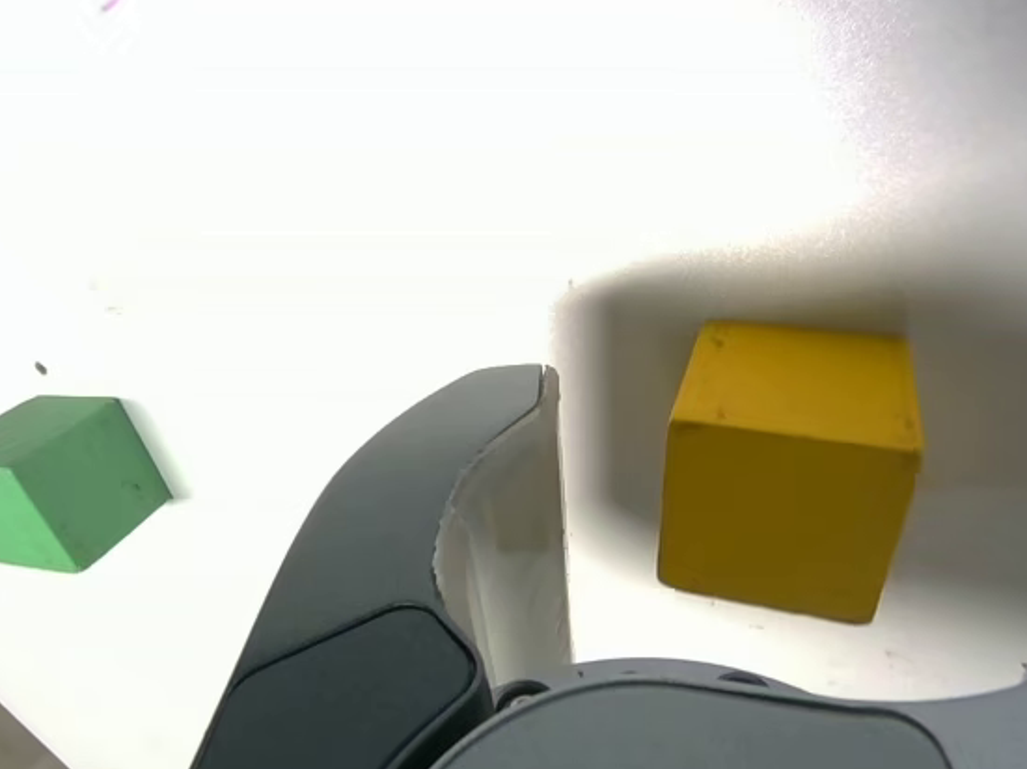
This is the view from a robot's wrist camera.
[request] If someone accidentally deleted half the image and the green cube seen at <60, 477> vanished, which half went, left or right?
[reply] left
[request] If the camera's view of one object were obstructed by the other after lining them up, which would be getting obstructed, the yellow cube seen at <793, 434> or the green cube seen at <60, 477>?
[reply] the green cube
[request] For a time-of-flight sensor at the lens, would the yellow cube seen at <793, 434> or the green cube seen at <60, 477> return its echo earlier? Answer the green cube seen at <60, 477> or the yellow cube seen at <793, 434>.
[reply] the yellow cube
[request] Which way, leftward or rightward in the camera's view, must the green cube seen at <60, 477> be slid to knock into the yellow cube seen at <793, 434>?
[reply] rightward
